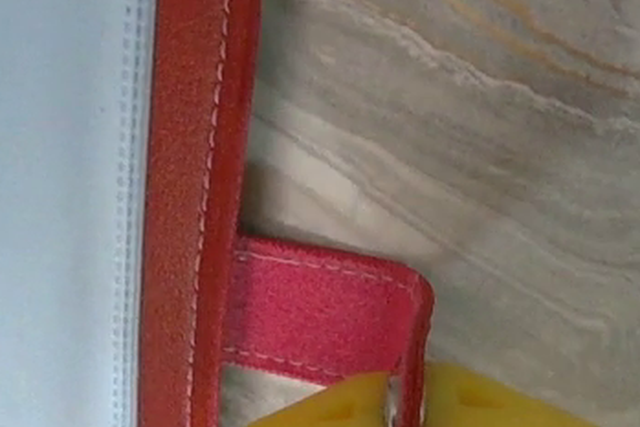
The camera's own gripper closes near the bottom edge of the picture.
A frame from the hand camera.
the red card holder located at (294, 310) distance from fingertips (mm):
22
